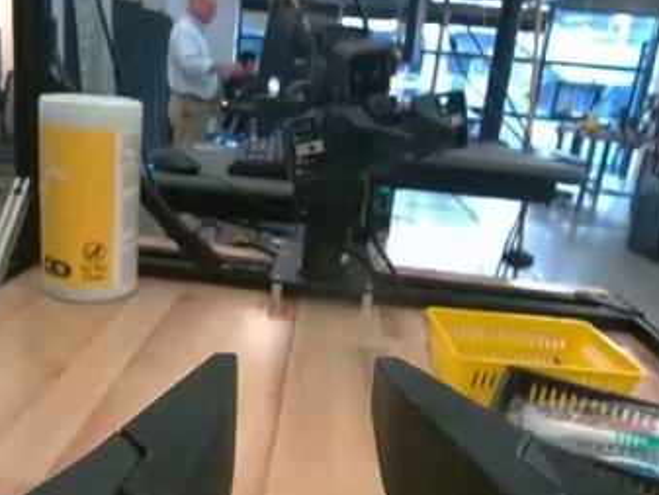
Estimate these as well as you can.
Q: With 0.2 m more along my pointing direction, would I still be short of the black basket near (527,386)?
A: Yes.
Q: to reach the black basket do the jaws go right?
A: Yes.
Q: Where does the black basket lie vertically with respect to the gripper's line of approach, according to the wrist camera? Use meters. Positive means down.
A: 0.194
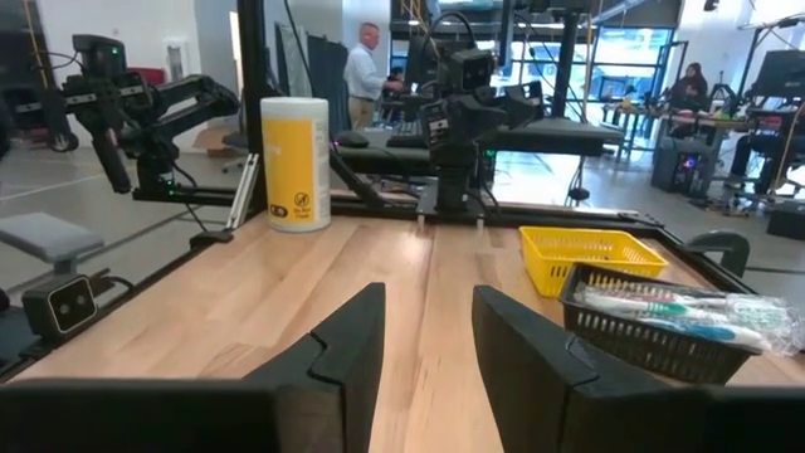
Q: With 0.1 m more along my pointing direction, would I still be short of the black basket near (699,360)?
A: Yes.
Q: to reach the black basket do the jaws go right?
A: Yes.
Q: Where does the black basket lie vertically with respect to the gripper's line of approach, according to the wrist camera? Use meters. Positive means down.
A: 0.169
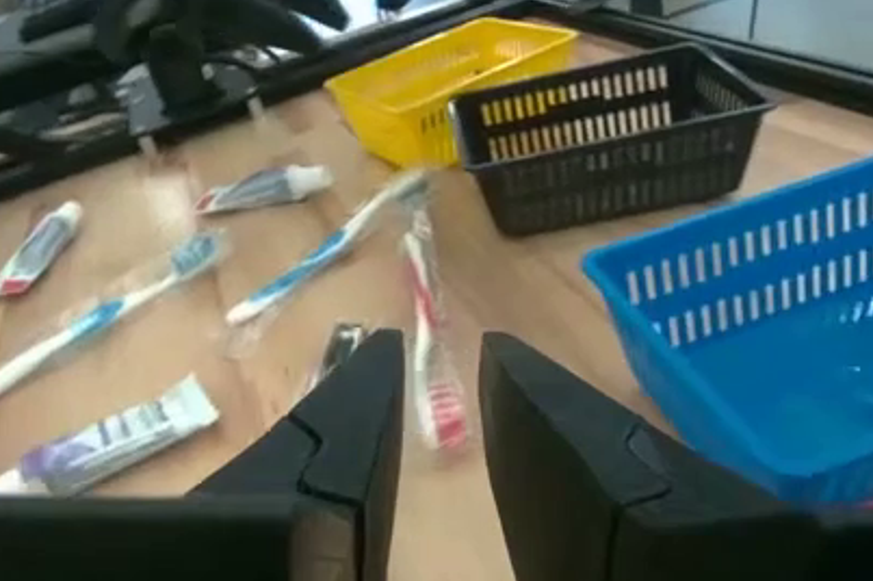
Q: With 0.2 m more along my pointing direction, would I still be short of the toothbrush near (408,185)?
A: Yes.
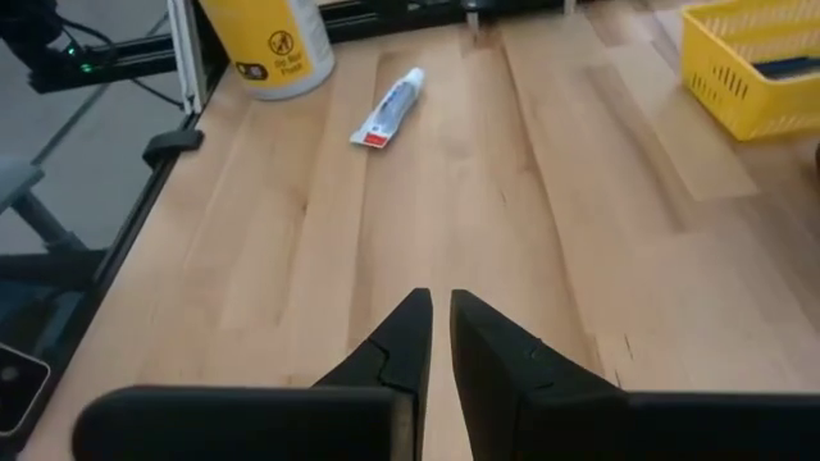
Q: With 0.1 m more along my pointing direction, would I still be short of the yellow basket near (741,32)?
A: Yes.
